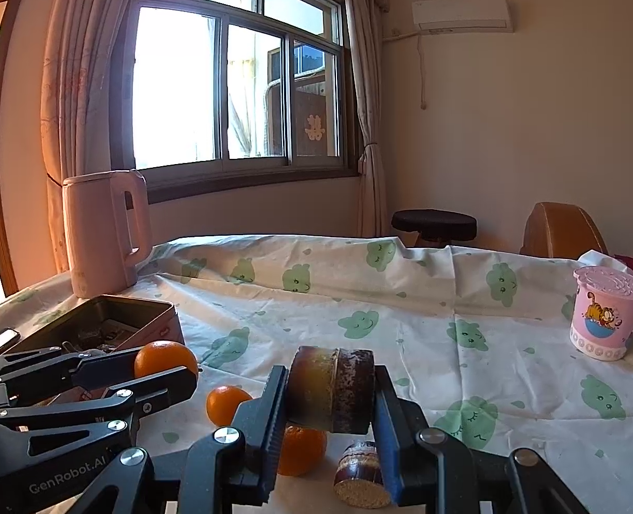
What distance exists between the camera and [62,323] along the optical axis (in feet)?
0.938

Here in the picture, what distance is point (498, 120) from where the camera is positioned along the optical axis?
1937 millimetres

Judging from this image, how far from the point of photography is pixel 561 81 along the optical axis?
1.522 metres

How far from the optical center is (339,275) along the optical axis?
1.433 feet

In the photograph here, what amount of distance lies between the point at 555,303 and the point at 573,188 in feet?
6.939

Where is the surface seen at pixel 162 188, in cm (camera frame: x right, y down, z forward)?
(-66.1, -30.8, 124.6)

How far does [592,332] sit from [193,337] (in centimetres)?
44.9

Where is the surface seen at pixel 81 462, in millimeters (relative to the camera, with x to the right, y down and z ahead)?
(-78, 64, 66)

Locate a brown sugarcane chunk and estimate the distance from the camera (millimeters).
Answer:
(327, 390), 99 millimeters

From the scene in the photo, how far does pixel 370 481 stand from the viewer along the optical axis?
129 mm

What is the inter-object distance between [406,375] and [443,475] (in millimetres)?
215

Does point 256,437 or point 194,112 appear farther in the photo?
point 194,112

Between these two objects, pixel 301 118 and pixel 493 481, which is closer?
pixel 493 481

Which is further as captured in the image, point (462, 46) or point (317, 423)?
point (462, 46)

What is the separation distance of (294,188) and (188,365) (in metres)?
1.813

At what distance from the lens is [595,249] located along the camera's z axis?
872 millimetres

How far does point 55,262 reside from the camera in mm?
868

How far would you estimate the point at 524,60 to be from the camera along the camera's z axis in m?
1.653
